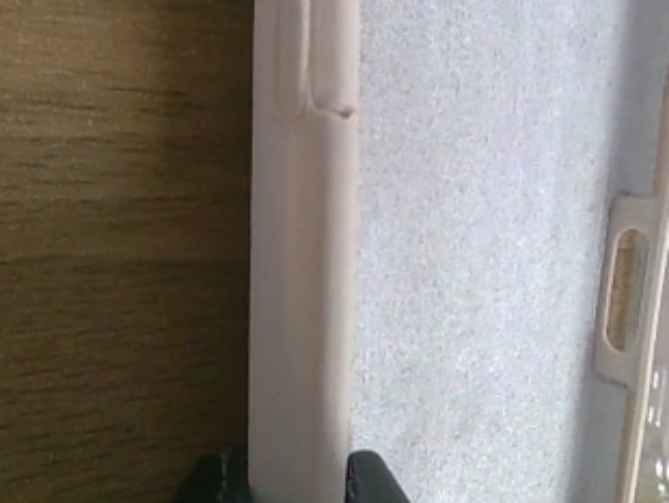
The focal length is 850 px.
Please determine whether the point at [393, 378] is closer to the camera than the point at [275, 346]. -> No
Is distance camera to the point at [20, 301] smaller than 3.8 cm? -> No
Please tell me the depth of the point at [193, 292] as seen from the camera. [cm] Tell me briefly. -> The point at [193, 292] lies at roughly 9.1 cm from the camera.
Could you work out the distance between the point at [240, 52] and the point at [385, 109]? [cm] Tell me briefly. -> The point at [240, 52] and the point at [385, 109] sit about 2.0 cm from each other.
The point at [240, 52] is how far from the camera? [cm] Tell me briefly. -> The point at [240, 52] appears at a camera distance of 8.9 cm.
